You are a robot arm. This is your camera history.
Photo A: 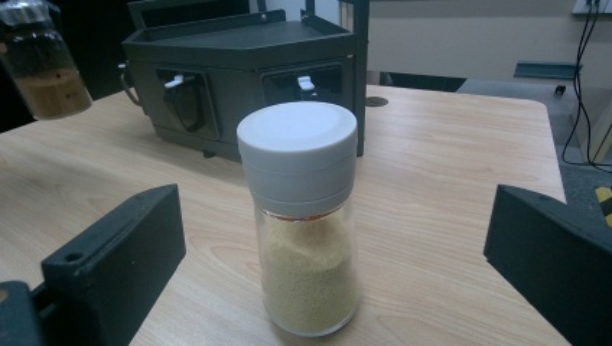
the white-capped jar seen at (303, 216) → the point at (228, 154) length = 12.0 inches.
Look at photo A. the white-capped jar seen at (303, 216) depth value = 6.9 inches.
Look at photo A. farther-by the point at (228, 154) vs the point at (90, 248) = 15.5 inches.
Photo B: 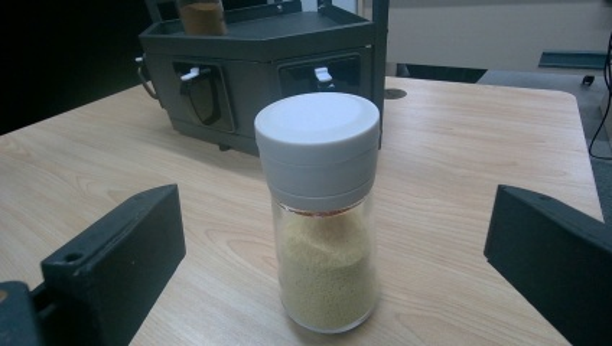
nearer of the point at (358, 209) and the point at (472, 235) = The point at (358, 209).
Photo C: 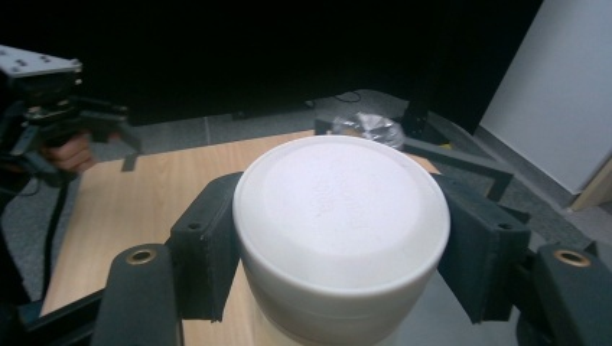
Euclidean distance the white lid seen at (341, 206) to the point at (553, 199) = 76.7 inches.
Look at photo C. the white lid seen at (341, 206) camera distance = 3.2 inches.
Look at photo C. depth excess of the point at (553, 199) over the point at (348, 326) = 59.0 inches.
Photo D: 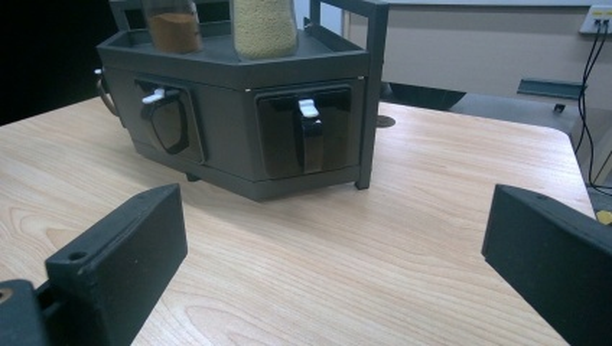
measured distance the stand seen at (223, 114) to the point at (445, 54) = 60.3 inches.
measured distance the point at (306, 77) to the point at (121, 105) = 11.5 inches.
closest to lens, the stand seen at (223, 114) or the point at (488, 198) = The stand seen at (223, 114).
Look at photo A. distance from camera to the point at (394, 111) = 23.2 inches.
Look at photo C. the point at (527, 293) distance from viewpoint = 2.6 inches.
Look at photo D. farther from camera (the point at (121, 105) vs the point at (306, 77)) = The point at (121, 105).
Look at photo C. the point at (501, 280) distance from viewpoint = 2.8 inches.
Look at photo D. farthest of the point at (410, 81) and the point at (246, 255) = The point at (410, 81).
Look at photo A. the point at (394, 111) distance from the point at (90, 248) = 22.9 inches.
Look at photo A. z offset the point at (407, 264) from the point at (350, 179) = 4.2 inches.
